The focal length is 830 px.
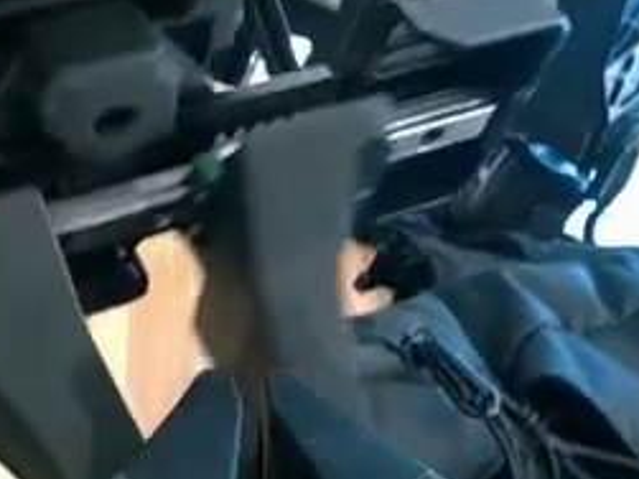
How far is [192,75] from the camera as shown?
0.464 feet

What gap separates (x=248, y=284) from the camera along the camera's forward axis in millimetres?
131

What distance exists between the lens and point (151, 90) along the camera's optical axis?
13.2 centimetres

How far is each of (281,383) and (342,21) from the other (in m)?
0.772

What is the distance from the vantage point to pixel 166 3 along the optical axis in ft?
0.445

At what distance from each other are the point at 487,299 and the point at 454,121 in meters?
0.231

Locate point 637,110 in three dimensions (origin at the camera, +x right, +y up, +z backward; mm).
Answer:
(193, 79, -555)

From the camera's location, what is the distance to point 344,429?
0.281 ft

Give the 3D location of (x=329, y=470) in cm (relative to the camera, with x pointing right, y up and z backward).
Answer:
(0.1, -2.1, -7.5)

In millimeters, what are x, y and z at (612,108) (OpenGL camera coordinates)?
(171, 78, -531)

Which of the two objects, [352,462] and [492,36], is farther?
[492,36]

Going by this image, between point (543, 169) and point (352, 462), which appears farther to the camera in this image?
point (543, 169)

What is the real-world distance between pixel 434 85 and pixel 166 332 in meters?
0.233

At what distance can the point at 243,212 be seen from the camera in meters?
0.131

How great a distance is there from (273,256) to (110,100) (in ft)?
0.117

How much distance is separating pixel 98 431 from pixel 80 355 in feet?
0.036

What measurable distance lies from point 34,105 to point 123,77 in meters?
0.015

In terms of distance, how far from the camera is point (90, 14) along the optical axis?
0.419 ft

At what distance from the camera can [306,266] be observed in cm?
13.1

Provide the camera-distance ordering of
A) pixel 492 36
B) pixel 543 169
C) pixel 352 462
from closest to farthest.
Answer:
1. pixel 352 462
2. pixel 492 36
3. pixel 543 169

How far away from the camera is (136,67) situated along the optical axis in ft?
0.419

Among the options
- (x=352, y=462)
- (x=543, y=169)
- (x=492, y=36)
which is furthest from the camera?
(x=543, y=169)
